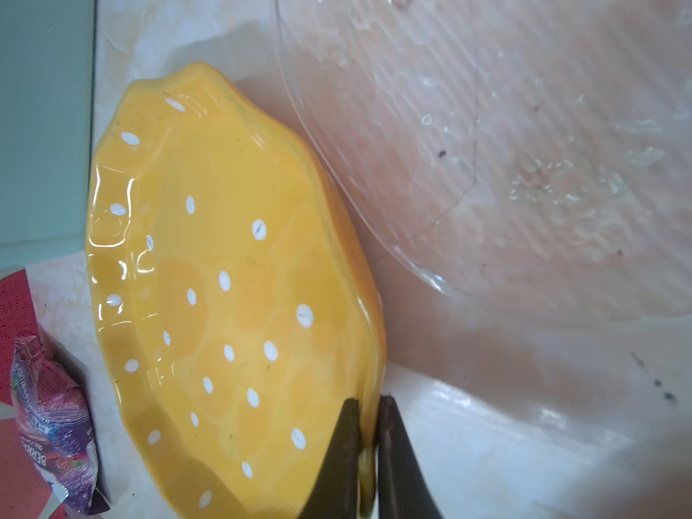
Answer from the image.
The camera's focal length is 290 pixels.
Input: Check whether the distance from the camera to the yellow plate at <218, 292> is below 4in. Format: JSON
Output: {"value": false}
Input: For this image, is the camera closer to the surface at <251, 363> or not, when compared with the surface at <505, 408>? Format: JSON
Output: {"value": false}
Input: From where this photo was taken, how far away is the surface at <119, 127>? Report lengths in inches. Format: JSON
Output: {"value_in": 5.6}
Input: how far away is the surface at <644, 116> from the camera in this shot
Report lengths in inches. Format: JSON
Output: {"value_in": 2.4}
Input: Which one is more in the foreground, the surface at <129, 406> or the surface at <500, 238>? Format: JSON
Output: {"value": "surface at <500, 238>"}
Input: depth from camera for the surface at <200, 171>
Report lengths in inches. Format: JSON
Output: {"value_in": 5.3}
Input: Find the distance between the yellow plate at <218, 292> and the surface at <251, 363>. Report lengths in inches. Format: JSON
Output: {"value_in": 1.4}
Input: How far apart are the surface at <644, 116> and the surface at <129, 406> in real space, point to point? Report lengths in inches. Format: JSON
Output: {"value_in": 10.1}
